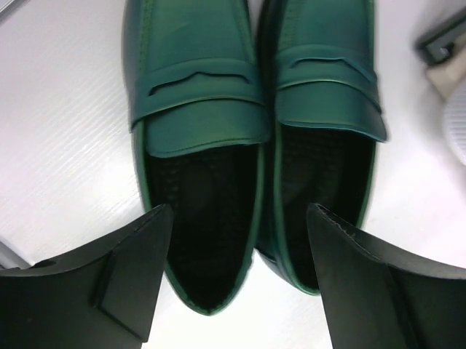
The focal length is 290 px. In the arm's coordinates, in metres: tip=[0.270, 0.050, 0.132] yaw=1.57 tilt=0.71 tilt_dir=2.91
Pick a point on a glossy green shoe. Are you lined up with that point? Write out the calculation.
Glossy green shoe: at (201, 123)
Where the gripper would land if lowered vertically: (219, 178)
Error right in the image ≈ -0.016 m
Error up in the image ≈ 0.046 m
Image right, in the arm's axes = (cos(yaw), sin(yaw)) = (cos(1.57), sin(1.57)) = (0.001, 1.000)
Image up, in the arm's axes = (-sin(yaw), cos(yaw)) = (-1.000, 0.001)
Move = error right × image right + error up × image up = -0.016 × (0.001, 1.000) + 0.046 × (-1.000, 0.001) = (-0.046, -0.016) m
Goal = tip + move = (0.270, 0.050) + (-0.046, -0.016) = (0.224, 0.034) m
Length of the move = √((-0.046)² + (-0.016)²) = 0.049 m
Lined up (within 0.02 m)? 0.049 ≥ 0.02, so no
